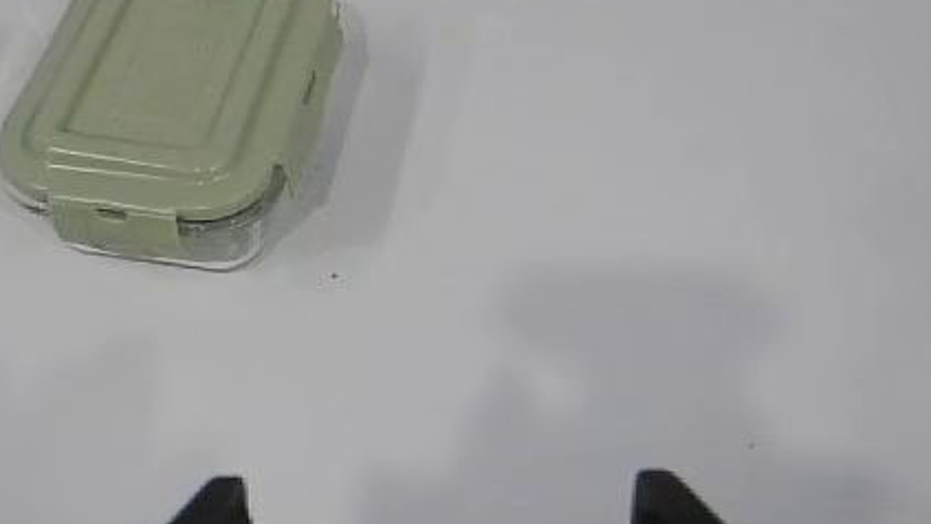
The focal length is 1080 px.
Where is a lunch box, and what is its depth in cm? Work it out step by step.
Location: (172, 102)
Endpoints: (35, 66), (319, 137)
Size in the image = sqrt((319 - 35)^2 + (137 - 66)^2) = 293 px
Real size ≈ 10.9 cm
Depth = focal length * real size / size in the image = 1080 * 10.9 / 293 = 40.2 cm
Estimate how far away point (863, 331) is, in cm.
40.9
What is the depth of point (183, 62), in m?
0.411
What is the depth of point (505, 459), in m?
0.379
